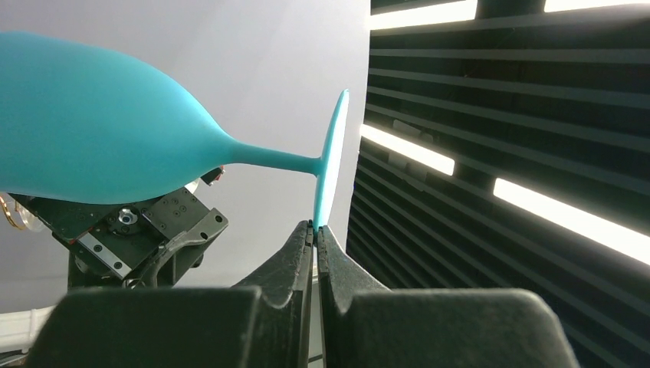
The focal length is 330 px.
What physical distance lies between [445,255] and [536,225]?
0.74m

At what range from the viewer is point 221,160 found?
16.6 cm

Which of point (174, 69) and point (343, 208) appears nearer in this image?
point (174, 69)

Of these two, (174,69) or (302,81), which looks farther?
(302,81)

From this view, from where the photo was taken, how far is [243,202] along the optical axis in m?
0.83

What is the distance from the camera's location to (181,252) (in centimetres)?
28.1

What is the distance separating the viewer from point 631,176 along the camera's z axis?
145.1 cm

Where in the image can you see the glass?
(100,146)

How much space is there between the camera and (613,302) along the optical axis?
1.64 meters

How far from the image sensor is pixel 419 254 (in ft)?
8.89

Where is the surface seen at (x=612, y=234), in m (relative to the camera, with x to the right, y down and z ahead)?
(1.293, 0.207, 1.440)

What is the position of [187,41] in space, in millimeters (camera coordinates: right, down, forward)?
(-254, -281, 635)

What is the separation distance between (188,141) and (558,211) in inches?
75.45

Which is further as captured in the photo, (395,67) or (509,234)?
(395,67)

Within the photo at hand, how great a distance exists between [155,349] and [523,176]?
2256 millimetres

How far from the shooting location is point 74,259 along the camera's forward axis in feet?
1.22

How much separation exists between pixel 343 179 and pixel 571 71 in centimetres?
154.4

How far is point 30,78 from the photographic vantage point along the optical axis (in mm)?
139
